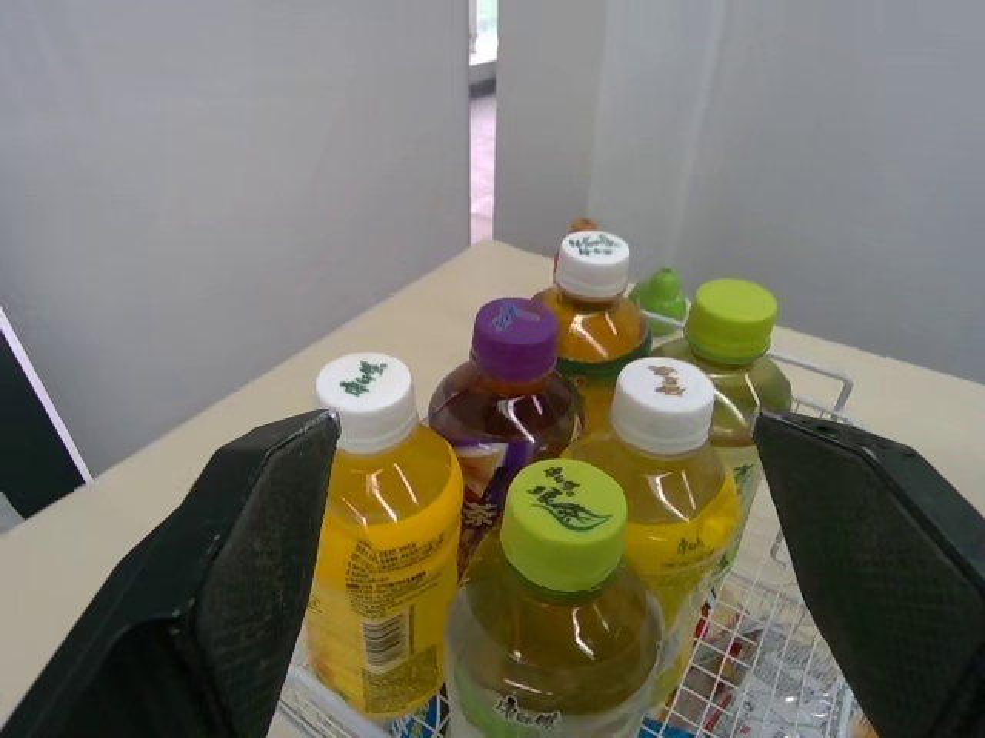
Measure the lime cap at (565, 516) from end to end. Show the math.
Actual size ≈ 3.3 cm
Edges: (553, 589), (575, 460)
Apparent size = √((575 - 553)² + (589 - 460)²) = 131 px
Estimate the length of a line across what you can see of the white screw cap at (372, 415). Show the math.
Actual size ≈ 3.1 cm
Edges: (355, 354), (382, 449)
Apparent size = √((382 - 355)² + (449 - 354)²) = 99 px
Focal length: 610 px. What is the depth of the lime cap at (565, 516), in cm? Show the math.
Distance from the camera = focal length × actual size / apparent size = 610 × 3.3 / 131 = 15.4 cm
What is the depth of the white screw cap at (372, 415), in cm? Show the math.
Distance from the camera = focal length × actual size / apparent size = 610 × 3.1 / 99 = 19.1 cm
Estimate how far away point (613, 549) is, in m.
0.146
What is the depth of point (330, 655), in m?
0.222
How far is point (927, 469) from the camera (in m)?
0.072
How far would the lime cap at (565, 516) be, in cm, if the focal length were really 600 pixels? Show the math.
Distance from the camera = focal length × actual size / apparent size = 600 × 3.3 / 131 = 15.1 cm
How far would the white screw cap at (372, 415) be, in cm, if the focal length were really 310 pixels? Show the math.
Distance from the camera = focal length × actual size / apparent size = 310 × 3.1 / 99 = 9.7 cm
